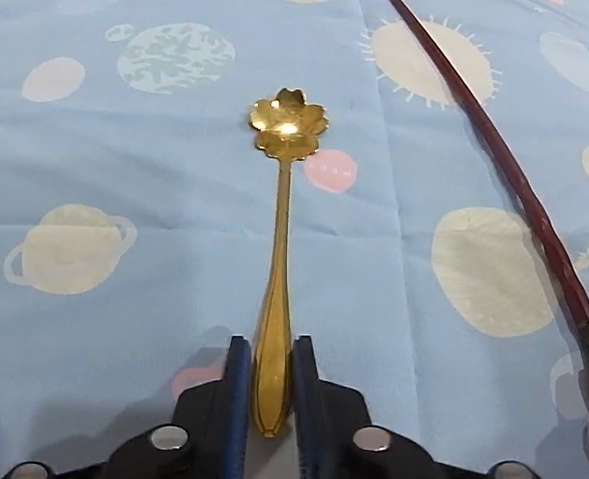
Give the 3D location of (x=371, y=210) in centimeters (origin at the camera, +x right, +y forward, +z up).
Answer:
(2.6, 15.7, 1.0)

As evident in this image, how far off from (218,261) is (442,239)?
76 millimetres

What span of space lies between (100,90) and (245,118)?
64 mm

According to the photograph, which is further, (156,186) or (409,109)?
(409,109)

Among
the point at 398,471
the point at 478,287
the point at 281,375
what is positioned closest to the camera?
the point at 398,471

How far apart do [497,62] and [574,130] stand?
5.2cm

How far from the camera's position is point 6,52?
18.1cm

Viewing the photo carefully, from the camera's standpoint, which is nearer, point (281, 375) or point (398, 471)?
point (398, 471)

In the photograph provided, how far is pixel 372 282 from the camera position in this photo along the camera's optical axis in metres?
0.144

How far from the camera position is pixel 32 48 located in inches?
7.21

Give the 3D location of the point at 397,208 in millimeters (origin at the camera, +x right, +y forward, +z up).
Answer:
(36, 158, 11)

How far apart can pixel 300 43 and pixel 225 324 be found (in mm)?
133

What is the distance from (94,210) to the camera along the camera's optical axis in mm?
146

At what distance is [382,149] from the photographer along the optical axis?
170 millimetres

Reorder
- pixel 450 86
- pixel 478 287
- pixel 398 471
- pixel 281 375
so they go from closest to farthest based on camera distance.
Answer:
pixel 398 471, pixel 281 375, pixel 478 287, pixel 450 86

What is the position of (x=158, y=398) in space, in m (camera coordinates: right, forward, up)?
(-0.037, 0.119, -0.044)

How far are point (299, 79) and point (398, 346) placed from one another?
11.5 centimetres

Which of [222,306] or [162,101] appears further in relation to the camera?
[162,101]

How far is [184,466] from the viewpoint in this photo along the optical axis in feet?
0.240

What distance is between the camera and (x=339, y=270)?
0.145 meters

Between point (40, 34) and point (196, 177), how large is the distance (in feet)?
0.415

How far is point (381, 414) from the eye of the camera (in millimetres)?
123

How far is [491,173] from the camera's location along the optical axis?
0.172m
